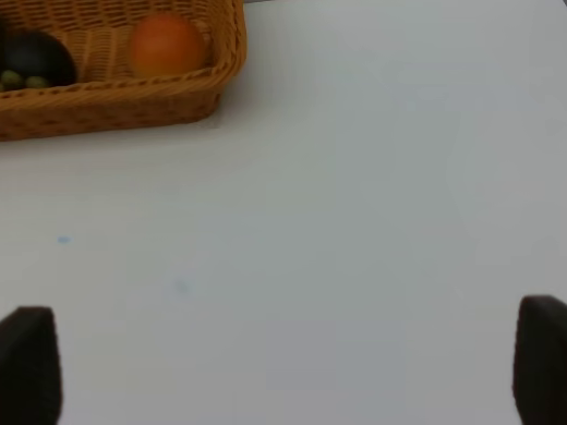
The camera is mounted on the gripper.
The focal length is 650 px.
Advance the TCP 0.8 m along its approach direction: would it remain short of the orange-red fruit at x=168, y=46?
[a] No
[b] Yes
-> a
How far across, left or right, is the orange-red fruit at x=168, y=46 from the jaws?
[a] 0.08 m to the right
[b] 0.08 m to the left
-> b
